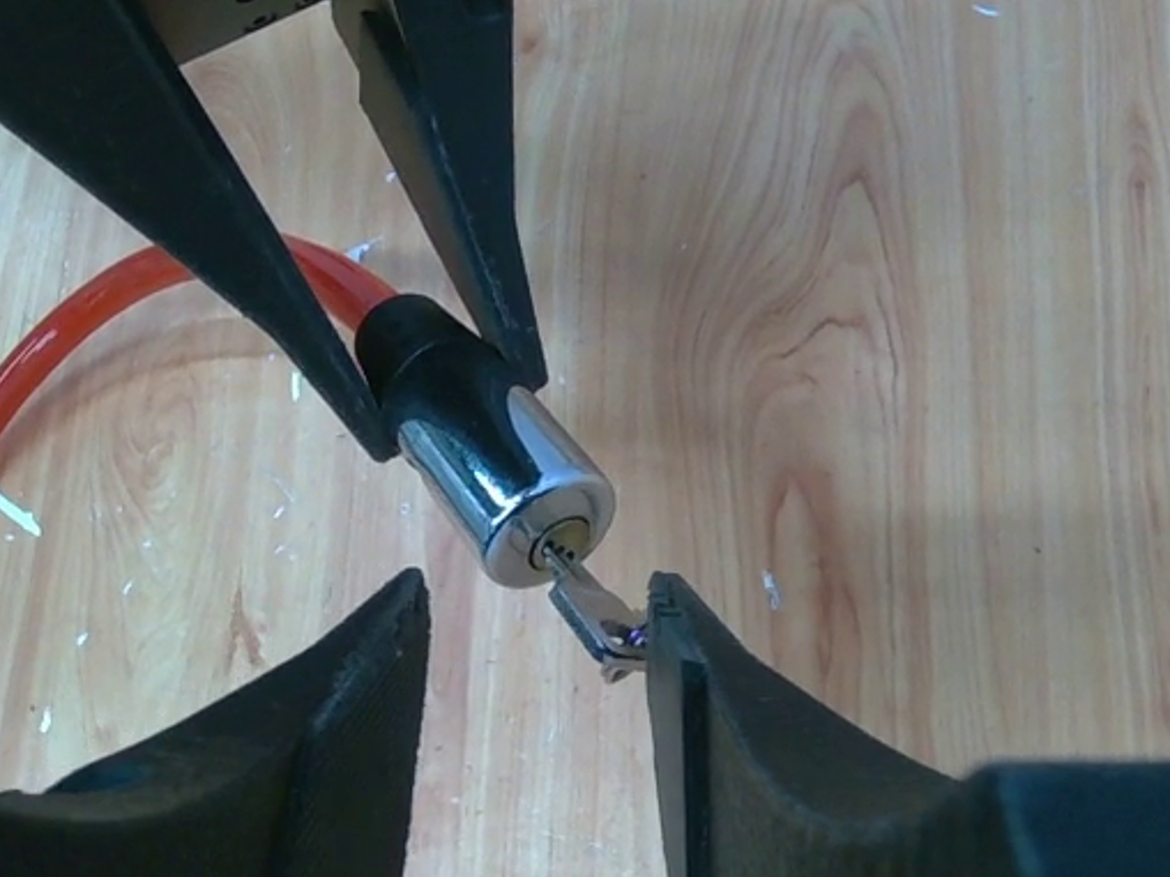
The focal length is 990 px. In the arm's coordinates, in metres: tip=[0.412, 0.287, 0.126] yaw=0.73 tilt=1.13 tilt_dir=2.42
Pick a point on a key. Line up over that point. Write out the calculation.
Key: pixel (595, 611)
Where the gripper would land: (552, 605)
Offset right in the image ≈ 0.007 m
Offset up in the image ≈ -0.001 m
Image right, in the arm's axes = (cos(yaw), sin(yaw)) = (cos(0.73), sin(0.73)) = (0.745, 0.667)
Image up, in the arm's axes = (-sin(yaw), cos(yaw)) = (-0.667, 0.745)
Move = offset right × image right + offset up × image up = 0.007 × (0.745, 0.667) + (-0.001) × (-0.667, 0.745) = (0.006, 0.004) m
Goal = tip + move = (0.412, 0.287) + (0.006, 0.004) = (0.418, 0.291) m
Length of the move = √(0.006² + 0.004²) = 0.007 m
Already lined up (within 0.02 m)? 0.007 < 0.02, so yes
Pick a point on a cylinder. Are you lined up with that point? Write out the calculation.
Cylinder: pixel (507, 475)
Where the gripper would land: (552, 605)
Offset right in the image ≈ -0.005 m
Offset up in the image ≈ 0.020 m
Image right, in the arm's axes = (cos(yaw), sin(yaw)) = (cos(0.73), sin(0.73)) = (0.745, 0.667)
Image up, in the arm's axes = (-sin(yaw), cos(yaw)) = (-0.667, 0.745)
Move = offset right × image right + offset up × image up = -0.005 × (0.745, 0.667) + 0.020 × (-0.667, 0.745) = (-0.017, 0.012) m
Goal = tip + move = (0.412, 0.287) + (-0.017, 0.012) = (0.395, 0.299) m
Length of the move = √((-0.017)² + 0.012²) = 0.021 m
Lined up (within 0.02 m)? 0.021 ≥ 0.02, so no
